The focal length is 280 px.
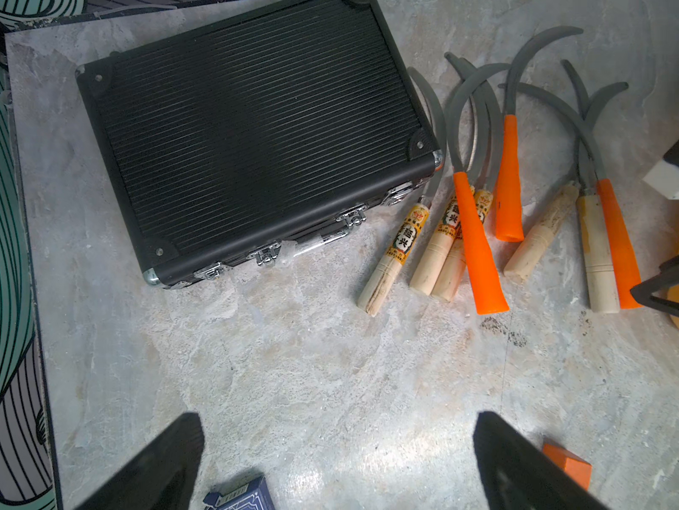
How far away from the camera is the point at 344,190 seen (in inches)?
10.55

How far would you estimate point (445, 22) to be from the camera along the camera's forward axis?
370 mm

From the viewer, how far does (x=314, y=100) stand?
27.6cm

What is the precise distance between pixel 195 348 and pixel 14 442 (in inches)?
8.03

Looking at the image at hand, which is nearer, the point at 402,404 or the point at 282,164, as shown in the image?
the point at 282,164

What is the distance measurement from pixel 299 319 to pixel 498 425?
24.5cm

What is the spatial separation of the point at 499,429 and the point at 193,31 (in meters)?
0.362

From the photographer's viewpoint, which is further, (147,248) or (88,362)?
(88,362)

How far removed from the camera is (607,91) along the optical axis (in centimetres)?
37.4

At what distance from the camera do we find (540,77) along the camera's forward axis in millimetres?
370

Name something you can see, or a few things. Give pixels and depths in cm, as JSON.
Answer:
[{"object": "black case", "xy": [252, 133], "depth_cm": 26.7}, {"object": "sickles", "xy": [482, 247], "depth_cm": 29.0}, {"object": "table", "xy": [331, 375], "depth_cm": 30.7}]

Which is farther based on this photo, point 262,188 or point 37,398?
point 37,398

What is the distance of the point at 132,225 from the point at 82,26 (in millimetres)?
265

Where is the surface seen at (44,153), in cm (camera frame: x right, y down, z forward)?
(-32.2, -10.4, 31.0)

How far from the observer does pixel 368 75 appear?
28.4 centimetres

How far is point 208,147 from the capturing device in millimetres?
262

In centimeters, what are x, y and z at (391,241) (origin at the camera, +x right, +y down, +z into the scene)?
(6.0, -1.4, 32.9)

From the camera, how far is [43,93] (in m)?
0.319
